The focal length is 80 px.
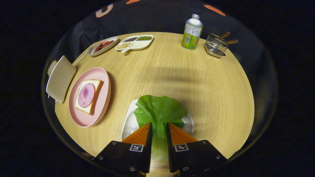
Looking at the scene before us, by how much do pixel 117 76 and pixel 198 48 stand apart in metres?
0.34

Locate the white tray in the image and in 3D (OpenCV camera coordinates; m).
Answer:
(129, 123), at (-0.065, 0.077, 0.153)

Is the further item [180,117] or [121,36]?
[121,36]

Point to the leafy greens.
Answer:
(159, 112)

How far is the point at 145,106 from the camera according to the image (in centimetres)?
14.8

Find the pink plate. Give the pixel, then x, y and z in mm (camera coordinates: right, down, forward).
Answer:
[103,81], at (-164, -35, 193)

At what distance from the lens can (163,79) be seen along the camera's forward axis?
0.20 meters

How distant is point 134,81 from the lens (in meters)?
0.21

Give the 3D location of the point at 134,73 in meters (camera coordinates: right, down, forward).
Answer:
(-0.071, -0.061, 0.217)

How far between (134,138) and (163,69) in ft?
0.65

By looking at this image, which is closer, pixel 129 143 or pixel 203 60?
pixel 129 143

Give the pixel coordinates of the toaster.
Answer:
(60,79)

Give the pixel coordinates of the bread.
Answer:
(89,95)

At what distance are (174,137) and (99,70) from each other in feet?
0.91

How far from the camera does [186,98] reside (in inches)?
6.99

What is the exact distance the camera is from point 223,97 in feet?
0.55

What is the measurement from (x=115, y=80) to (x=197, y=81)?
0.23 meters

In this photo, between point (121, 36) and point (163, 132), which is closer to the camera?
point (163, 132)

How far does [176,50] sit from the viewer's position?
255mm

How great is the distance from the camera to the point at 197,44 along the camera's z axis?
0.913 feet

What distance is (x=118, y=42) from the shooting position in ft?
1.08

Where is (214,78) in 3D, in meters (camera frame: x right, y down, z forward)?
(0.163, -0.046, 0.197)
